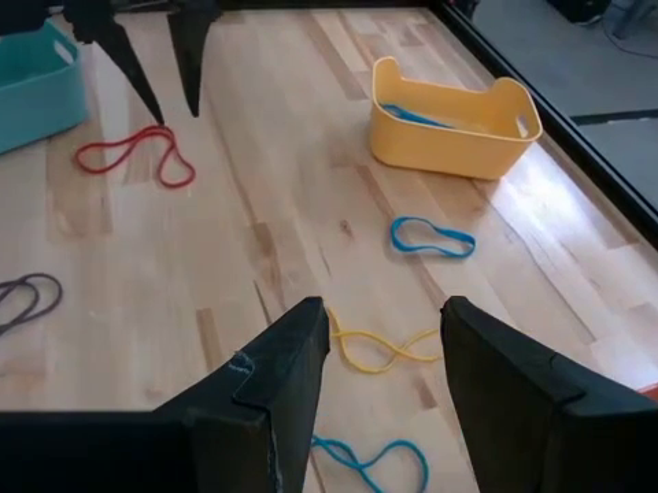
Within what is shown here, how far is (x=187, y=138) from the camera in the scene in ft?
1.332

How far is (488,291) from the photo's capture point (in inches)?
13.59

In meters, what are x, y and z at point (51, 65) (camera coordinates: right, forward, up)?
(-0.248, 0.405, 0.162)

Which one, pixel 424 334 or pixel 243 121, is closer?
pixel 424 334

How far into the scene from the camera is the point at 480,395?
0.269 feet

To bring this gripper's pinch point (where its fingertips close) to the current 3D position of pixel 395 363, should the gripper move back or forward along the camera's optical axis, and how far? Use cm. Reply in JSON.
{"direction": "forward", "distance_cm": 18.9}

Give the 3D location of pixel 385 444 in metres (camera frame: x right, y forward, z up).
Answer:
(0.034, 0.266, -0.118)

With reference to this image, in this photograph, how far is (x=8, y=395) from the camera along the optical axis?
25.8cm

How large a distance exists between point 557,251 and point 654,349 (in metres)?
0.104

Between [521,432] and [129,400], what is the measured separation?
0.251m

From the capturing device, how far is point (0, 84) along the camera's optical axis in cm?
40.6

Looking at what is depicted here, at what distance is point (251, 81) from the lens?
1.551ft

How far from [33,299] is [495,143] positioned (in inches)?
14.34

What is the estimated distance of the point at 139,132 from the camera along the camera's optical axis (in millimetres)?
402

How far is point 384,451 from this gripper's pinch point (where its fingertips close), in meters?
0.187

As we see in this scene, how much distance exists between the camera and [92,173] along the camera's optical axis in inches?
14.41

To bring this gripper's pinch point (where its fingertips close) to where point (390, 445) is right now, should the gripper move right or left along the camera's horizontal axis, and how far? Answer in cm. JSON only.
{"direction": "right", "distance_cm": 2.1}

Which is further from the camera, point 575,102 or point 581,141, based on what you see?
point 575,102

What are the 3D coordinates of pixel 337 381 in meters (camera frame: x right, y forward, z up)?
(0.006, 0.286, -0.086)

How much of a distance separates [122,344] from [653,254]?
17.47 inches

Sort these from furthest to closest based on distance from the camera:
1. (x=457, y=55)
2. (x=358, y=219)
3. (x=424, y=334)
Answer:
(x=457, y=55) > (x=358, y=219) > (x=424, y=334)

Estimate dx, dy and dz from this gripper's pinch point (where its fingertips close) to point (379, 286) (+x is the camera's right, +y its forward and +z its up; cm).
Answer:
(2.2, 22.6, -1.3)

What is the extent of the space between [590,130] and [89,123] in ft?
7.564

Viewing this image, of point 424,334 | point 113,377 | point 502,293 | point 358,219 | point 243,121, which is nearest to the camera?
point 113,377

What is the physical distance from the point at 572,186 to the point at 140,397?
0.423 meters

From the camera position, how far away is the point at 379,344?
12.01 inches

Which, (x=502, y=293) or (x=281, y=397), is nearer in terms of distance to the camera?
(x=281, y=397)
